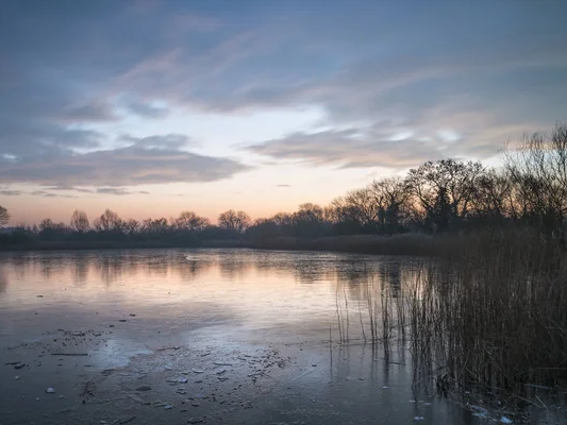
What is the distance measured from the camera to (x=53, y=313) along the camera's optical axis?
35.8 feet

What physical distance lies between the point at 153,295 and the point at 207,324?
511 centimetres

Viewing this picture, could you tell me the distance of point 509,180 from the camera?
1310cm

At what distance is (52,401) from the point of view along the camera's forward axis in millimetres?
5314

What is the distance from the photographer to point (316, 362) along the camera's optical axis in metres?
7.02

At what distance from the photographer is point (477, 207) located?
367 inches

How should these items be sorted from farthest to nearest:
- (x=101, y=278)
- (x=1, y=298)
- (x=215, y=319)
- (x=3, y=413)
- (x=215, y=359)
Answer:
(x=101, y=278) → (x=1, y=298) → (x=215, y=319) → (x=215, y=359) → (x=3, y=413)

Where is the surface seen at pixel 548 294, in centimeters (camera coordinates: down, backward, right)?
(109, -605, 349)

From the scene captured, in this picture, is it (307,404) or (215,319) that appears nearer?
(307,404)

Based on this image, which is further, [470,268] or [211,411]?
[470,268]

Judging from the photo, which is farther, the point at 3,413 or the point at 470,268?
the point at 470,268

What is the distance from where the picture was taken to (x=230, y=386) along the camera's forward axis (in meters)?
5.95

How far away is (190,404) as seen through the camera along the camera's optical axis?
530cm

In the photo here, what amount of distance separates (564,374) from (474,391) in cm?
138

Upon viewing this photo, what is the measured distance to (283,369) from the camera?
670cm

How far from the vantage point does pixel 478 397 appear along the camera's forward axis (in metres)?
5.55

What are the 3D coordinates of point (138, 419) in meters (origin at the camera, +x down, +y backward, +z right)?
(2.26, -4.86, -1.58)

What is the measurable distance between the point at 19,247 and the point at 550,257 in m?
60.8

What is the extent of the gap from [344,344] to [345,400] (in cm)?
247

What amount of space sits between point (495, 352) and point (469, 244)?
2.05 meters

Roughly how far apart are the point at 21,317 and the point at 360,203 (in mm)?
58710

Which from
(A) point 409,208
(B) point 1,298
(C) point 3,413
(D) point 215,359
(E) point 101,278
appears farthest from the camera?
(A) point 409,208

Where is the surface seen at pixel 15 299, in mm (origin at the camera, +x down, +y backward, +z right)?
(2612, -13312, -8069)
